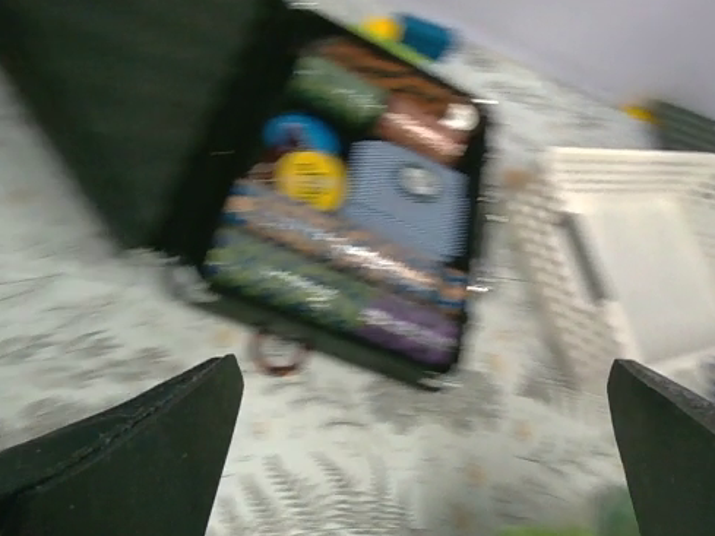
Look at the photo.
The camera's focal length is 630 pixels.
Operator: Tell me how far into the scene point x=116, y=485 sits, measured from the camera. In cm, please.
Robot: Relative to the camera, point x=116, y=485 sits at a depth of 9.4 cm.
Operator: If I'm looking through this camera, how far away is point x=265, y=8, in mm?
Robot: Relative to the camera, point x=265, y=8 sits at a depth of 526 mm.
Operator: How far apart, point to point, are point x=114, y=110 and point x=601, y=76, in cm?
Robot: The estimated distance from point x=601, y=76 to point x=114, y=110 is 61.2 cm.
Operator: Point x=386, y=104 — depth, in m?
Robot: The camera is separated from point x=386, y=104 by 0.530 m.
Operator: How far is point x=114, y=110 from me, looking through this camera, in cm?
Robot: The distance between the lens and point x=114, y=110 is 33.9 cm.
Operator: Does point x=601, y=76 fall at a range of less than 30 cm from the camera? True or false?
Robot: False
